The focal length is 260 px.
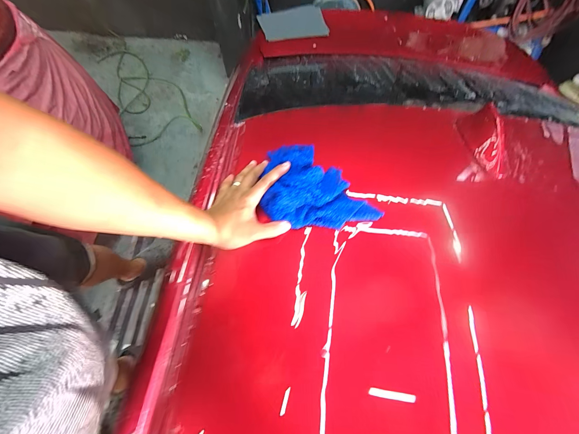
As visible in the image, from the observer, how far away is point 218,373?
1.825 ft

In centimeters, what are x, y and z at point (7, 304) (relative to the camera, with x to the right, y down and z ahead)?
(-20.7, 6.4, 18.9)

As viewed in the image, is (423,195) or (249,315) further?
(249,315)

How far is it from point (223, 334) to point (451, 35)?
1573 mm

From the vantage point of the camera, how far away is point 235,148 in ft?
1.897

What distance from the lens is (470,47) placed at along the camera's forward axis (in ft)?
4.026

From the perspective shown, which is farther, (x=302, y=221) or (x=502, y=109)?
(x=502, y=109)

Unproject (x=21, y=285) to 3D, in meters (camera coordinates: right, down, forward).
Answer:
(-0.204, 0.052, 0.197)

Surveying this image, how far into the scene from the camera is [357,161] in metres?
0.658

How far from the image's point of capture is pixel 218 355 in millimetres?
580

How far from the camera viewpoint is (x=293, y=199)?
0.418m

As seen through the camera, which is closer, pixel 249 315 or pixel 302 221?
pixel 302 221

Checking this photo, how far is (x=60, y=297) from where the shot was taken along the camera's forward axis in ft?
0.699

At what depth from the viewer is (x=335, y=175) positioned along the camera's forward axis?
1.553 feet

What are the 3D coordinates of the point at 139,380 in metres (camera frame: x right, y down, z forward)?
(-0.211, 0.230, 0.362)

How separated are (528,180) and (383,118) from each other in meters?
0.310

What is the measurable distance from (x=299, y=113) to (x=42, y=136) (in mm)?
509

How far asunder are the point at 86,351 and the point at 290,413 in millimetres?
478

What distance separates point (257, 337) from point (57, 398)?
0.507 meters

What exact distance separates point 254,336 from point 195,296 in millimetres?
276

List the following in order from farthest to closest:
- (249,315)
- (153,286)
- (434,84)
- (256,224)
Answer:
(153,286), (434,84), (249,315), (256,224)

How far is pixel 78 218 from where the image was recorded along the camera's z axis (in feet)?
0.886

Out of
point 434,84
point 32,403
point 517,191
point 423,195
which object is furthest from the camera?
point 434,84
